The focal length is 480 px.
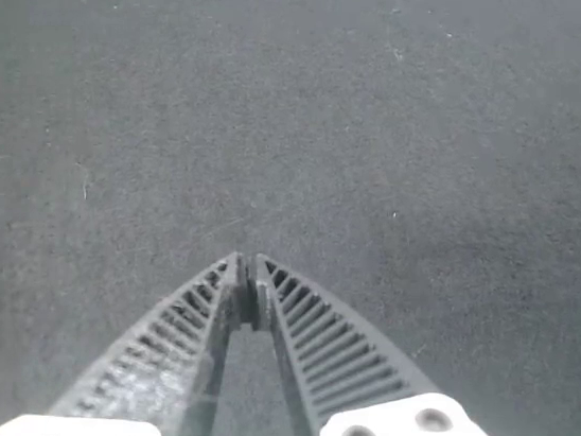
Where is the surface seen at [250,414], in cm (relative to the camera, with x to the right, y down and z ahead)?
(-1.5, 7.2, 18.0)

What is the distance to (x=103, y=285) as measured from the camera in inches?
8.04

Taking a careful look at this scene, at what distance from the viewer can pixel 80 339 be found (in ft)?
0.65

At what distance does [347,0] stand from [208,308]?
0.20 meters

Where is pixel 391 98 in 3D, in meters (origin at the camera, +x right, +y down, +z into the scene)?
(0.047, -0.056, 0.223)

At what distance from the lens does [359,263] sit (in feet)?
0.64

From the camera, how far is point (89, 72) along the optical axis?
0.812 feet

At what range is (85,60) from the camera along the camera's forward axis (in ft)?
0.82

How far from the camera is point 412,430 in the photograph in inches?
3.05

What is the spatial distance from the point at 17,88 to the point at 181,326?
0.21 m

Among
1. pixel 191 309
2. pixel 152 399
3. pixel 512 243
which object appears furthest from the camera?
pixel 512 243

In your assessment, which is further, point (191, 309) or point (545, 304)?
point (545, 304)

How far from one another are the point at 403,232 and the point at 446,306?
0.03 metres

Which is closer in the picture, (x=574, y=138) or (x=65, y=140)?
(x=574, y=138)

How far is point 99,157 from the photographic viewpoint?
228 millimetres

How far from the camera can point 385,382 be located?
0.294 feet

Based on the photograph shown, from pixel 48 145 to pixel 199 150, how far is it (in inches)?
3.00

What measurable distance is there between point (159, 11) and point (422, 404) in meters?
0.24

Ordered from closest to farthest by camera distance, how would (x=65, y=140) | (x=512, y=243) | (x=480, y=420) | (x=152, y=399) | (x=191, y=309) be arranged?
1. (x=152, y=399)
2. (x=191, y=309)
3. (x=480, y=420)
4. (x=512, y=243)
5. (x=65, y=140)

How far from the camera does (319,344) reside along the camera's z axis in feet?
0.33

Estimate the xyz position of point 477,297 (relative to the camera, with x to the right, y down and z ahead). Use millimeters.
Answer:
(72, 31, 187)

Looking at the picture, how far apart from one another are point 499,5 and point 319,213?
140 millimetres

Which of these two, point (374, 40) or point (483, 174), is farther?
point (374, 40)
